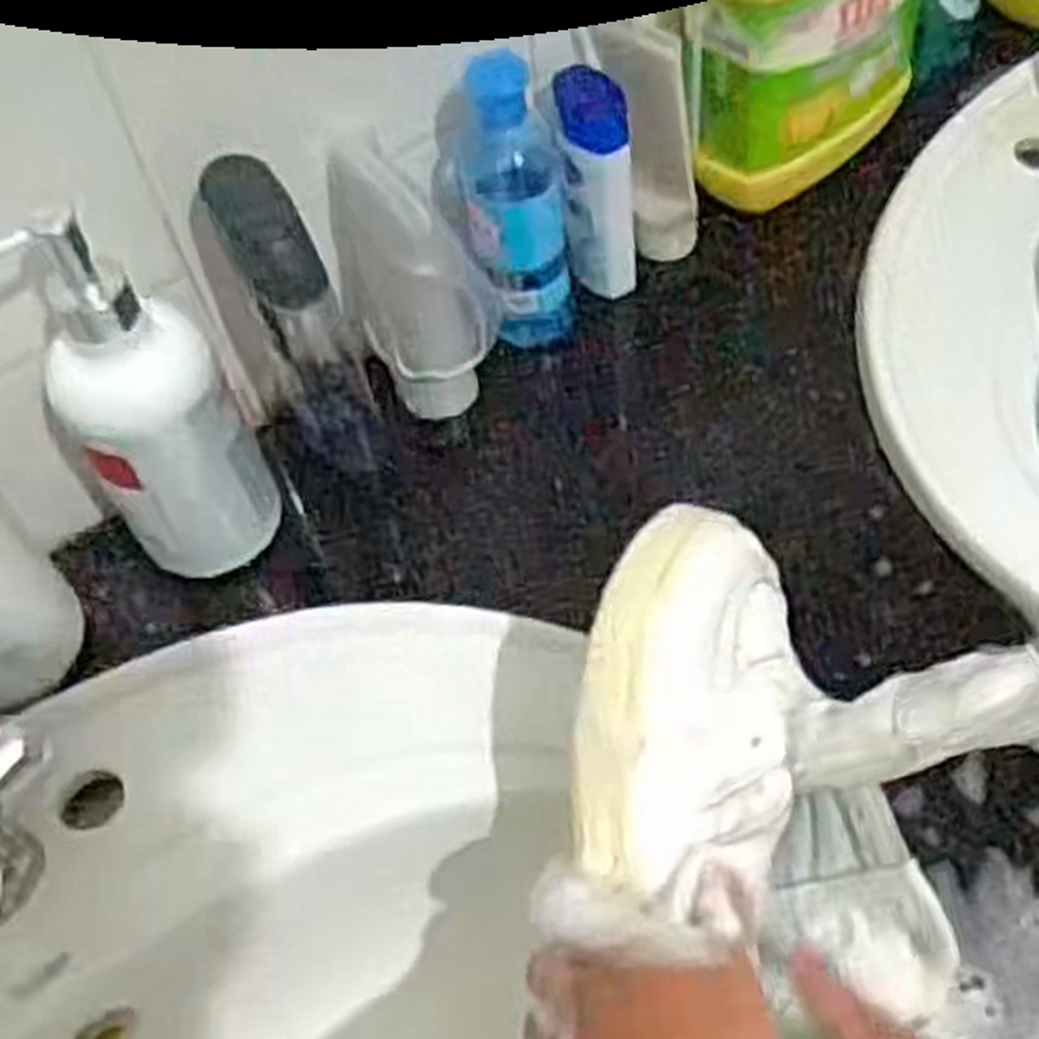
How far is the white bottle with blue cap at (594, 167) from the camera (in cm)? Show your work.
Endpoints: (585, 64), (613, 299)
Actual span: about 12.5 cm
Span in pixels = sqrt((613 - 585)^2 + (299 - 64)^2) = 237 px
Focal length: about 1300 px
Distance from the camera = focal length * actual span / span in pixels = 1300 * 12.5 / 237 = 68.6 cm
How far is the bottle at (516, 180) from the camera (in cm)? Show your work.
Endpoints: (493, 49), (540, 347)
Actual span: about 15.1 cm
Span in pixels = sqrt((540 - 493)^2 + (347 - 49)^2) = 302 px
Distance from the camera = focal length * actual span / span in pixels = 1300 * 15.1 / 302 = 65.0 cm
